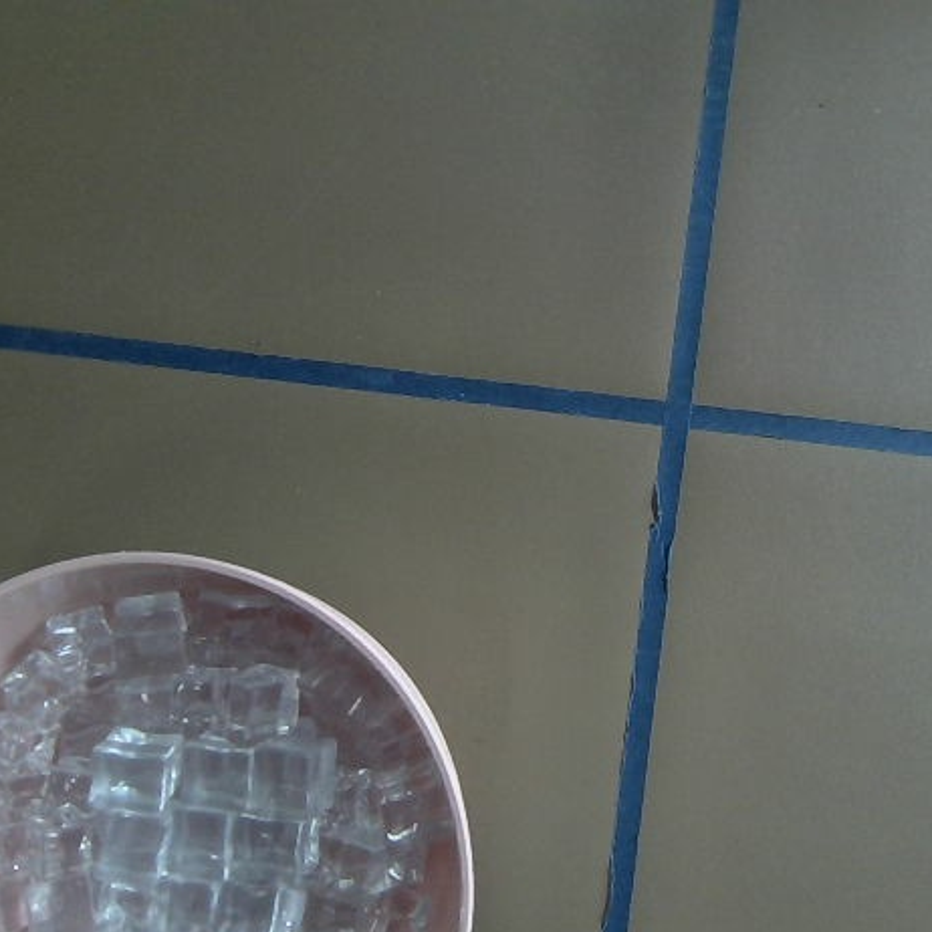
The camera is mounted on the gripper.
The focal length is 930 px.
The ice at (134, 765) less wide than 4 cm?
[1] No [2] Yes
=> 2
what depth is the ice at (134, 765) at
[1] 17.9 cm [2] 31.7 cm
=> 2
